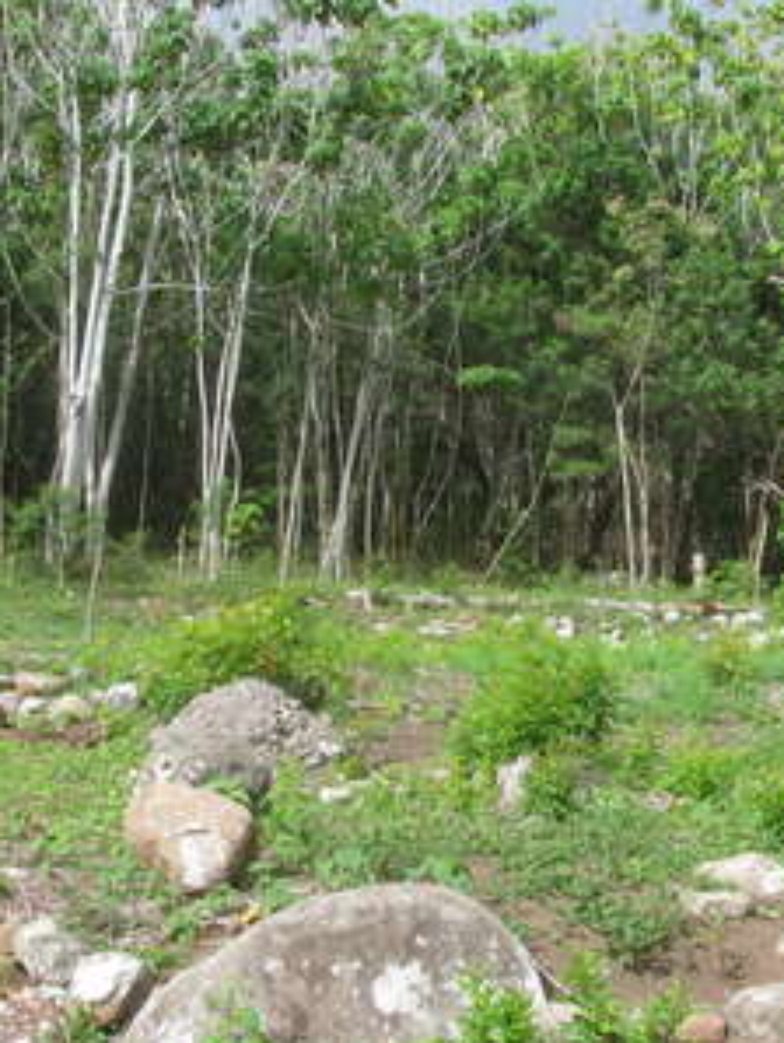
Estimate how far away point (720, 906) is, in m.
4.955
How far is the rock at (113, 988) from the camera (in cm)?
401.6
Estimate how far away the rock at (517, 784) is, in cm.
627.7
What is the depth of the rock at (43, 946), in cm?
424.6
